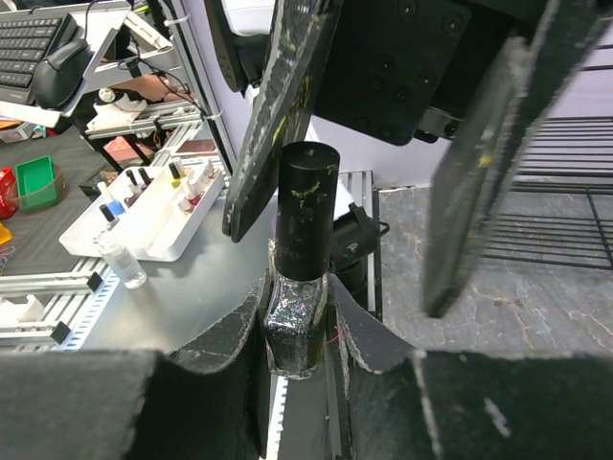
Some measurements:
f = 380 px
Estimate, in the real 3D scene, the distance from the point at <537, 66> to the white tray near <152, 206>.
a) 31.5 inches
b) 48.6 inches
a
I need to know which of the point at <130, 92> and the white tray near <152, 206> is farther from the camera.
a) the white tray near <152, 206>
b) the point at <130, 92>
b
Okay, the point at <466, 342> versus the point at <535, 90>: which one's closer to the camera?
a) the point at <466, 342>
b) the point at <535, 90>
b
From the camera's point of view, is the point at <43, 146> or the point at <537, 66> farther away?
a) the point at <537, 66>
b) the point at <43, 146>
b
